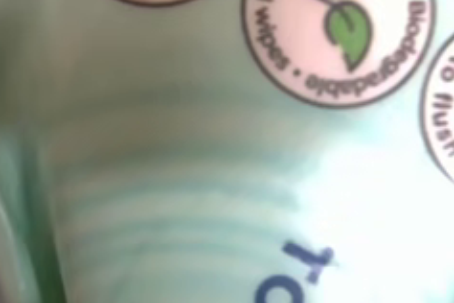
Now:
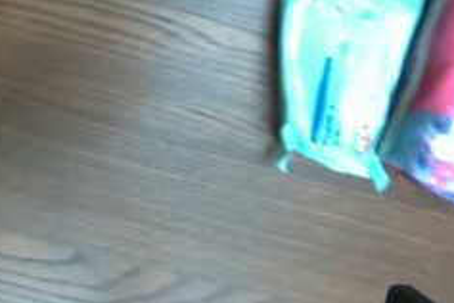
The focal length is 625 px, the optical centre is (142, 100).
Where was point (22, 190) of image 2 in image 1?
out of view
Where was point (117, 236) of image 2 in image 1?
out of view
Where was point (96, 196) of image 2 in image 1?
out of view
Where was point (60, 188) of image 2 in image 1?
out of view
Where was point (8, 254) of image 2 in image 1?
out of view
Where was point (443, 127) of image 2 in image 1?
out of view
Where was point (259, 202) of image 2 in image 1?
out of view
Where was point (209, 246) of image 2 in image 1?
out of view
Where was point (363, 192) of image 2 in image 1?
out of view
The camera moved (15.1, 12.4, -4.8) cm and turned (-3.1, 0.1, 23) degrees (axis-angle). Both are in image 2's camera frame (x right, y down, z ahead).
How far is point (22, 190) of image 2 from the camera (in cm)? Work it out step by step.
In image 1: out of view, so can't triangulate
Depth by eye ~ 39.1 cm
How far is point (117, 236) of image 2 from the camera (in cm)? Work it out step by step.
In image 1: out of view, so can't triangulate
Depth by eye ~ 39.8 cm
